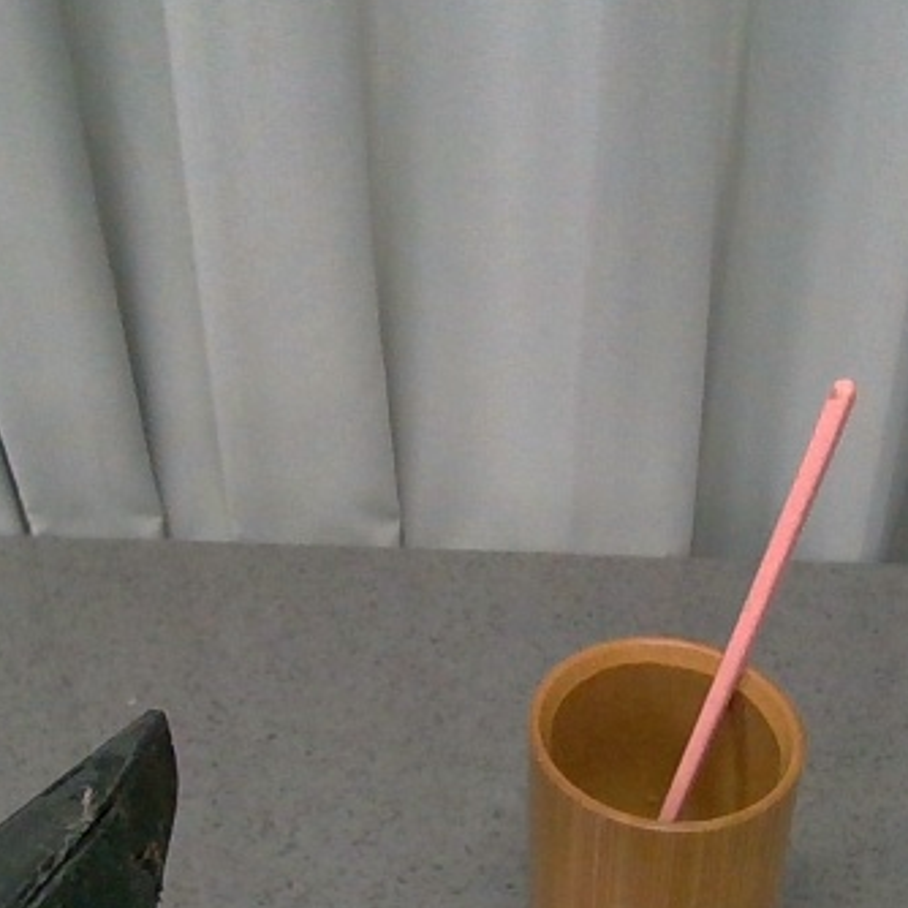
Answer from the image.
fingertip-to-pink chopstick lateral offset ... 9.0 cm right
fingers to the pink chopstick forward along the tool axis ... 21.9 cm
